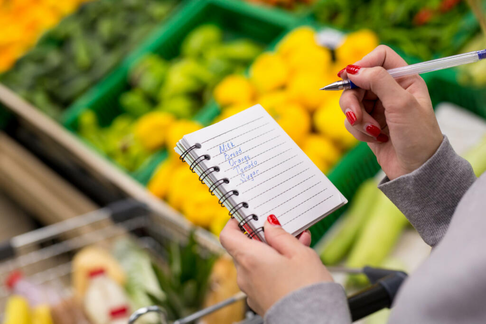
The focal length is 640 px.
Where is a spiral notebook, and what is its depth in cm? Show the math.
Position in the image: (259, 173)
Edges: (189, 134), (327, 214)
Apparent size = sqrt((327 - 189)^2 + (214 - 134)^2) = 160 px
True size: about 14.4 cm
Depth = focal length * true size / apparent size = 640 * 14.4 / 160 = 57.6 cm
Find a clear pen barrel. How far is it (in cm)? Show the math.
Position in the image: (434, 65)
Edges: (389, 74), (478, 55)
Apparent size = sqrt((478 - 389)^2 + (74 - 55)^2) = 91 px
True size: about 8.6 cm
Depth = focal length * true size / apparent size = 640 * 8.6 / 91 = 60.5 cm
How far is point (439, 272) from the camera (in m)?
0.461
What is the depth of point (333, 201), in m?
0.598
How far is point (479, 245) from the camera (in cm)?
45.5
